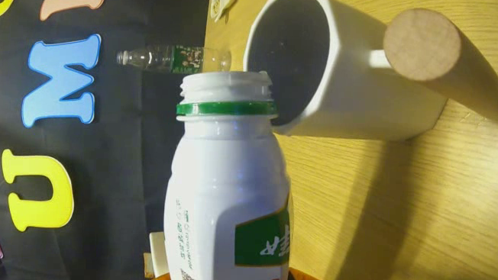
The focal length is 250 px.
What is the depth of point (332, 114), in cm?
8.6
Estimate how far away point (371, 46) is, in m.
0.07
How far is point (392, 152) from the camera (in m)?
0.14
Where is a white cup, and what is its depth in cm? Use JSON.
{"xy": [334, 77], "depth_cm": 7.1}
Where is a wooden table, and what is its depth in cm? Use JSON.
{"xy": [430, 219], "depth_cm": 11.5}
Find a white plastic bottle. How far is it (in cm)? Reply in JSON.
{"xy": [229, 226], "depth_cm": 8.3}
